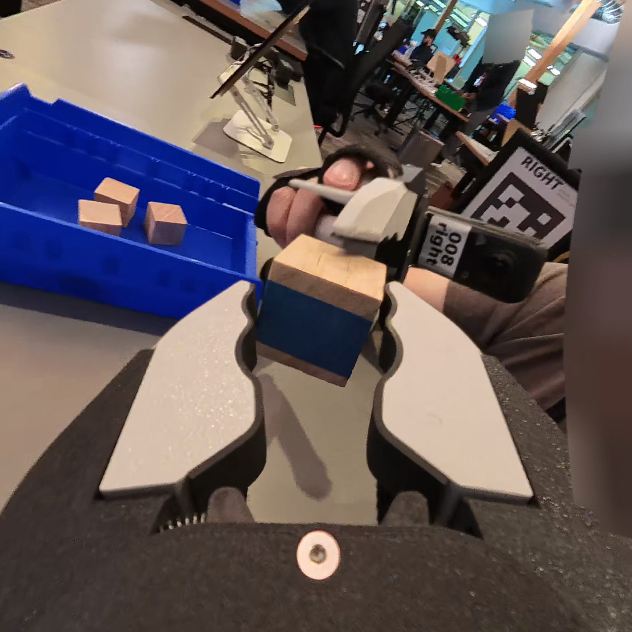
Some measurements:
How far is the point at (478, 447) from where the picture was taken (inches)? 2.7 in.
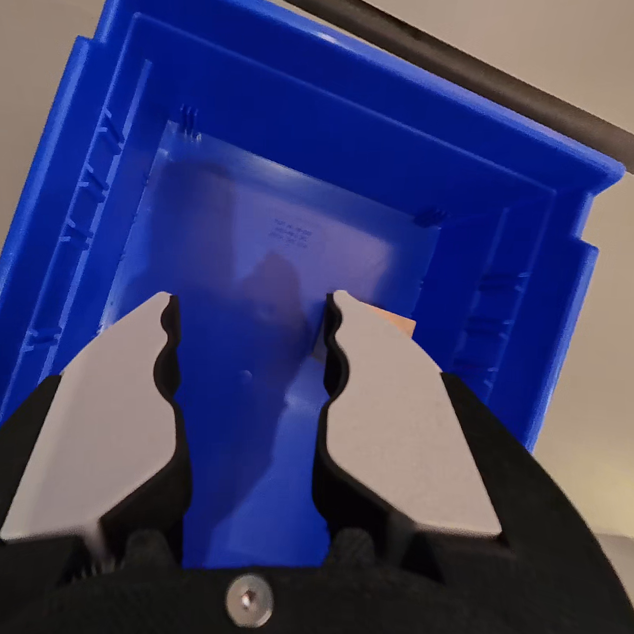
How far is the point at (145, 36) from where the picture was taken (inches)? 6.3 in.
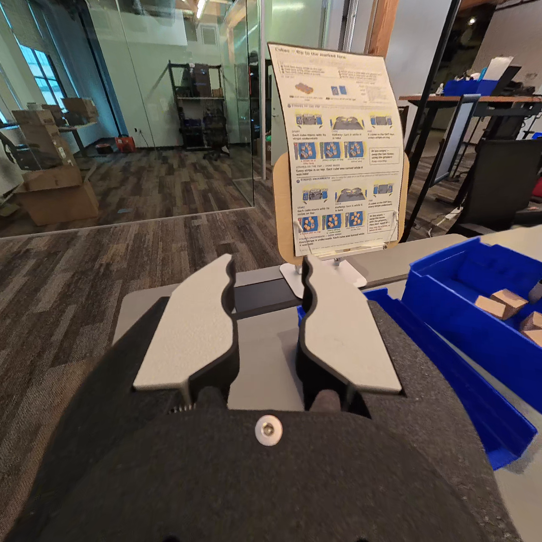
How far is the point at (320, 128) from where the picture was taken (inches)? 18.3 in.
